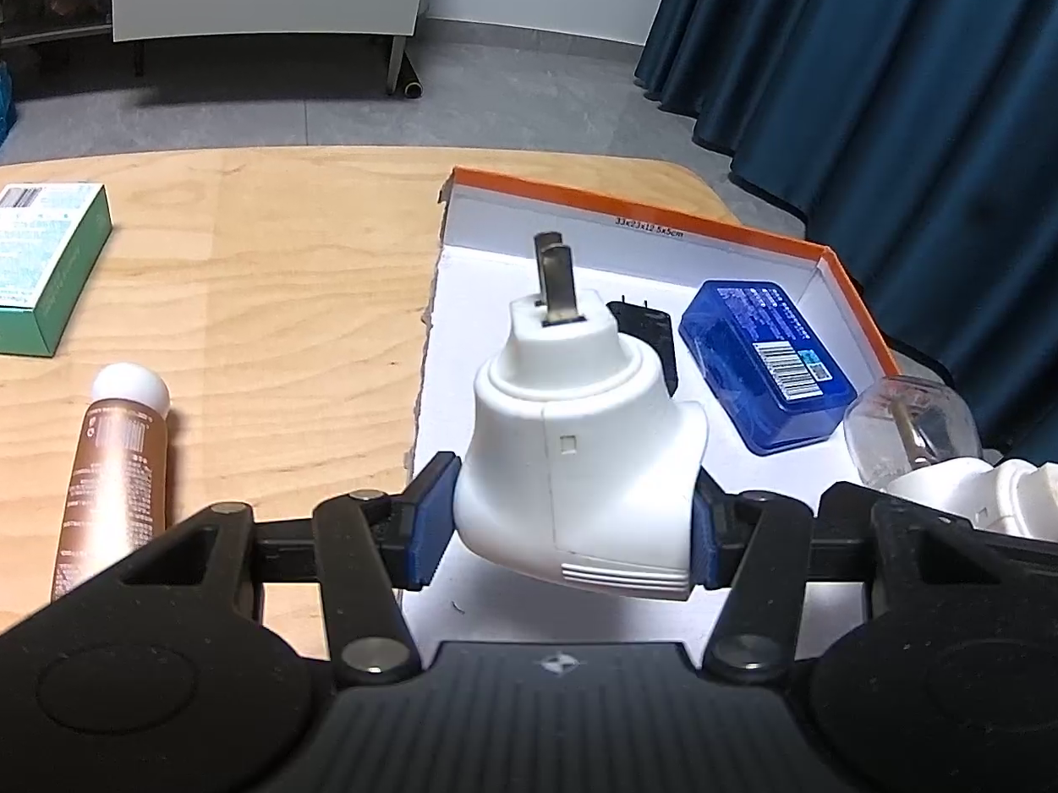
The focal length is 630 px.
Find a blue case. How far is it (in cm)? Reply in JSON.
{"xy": [775, 380], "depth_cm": 27.9}
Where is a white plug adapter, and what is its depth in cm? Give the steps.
Location: (578, 475)
Opposite edges: (474, 398), (705, 441)
Size in pixels = sqrt((705 - 474)^2 + (441 - 398)^2) = 235 px
Real size ≈ 4.9 cm
Depth = focal length * real size / size in pixels = 630 * 4.9 / 235 = 13.1 cm
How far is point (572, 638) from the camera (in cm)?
19.8
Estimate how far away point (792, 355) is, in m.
0.296
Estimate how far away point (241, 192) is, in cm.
33.2
